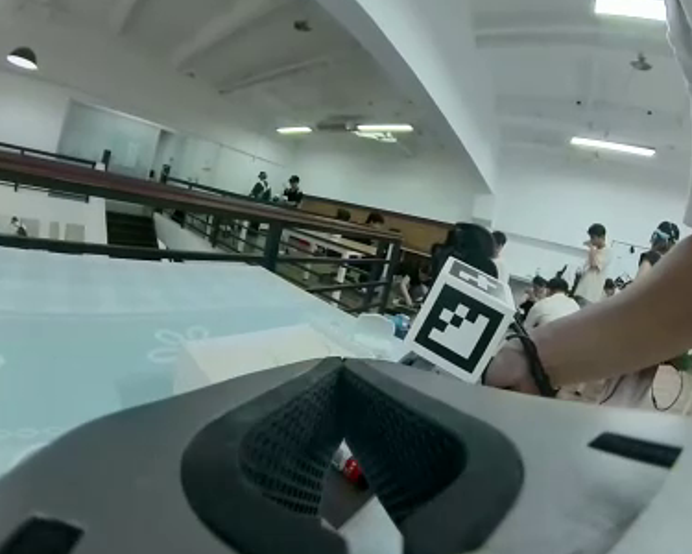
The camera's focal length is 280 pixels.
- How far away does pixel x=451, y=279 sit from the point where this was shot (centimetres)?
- about 20.9 cm
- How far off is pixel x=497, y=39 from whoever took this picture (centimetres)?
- about 218.2 cm
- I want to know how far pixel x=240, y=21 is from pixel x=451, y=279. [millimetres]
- about 4918 mm
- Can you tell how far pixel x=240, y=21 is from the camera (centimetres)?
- about 291.6 cm
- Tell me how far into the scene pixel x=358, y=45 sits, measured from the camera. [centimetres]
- about 310.8 cm
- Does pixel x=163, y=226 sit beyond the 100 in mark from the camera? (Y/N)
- Y
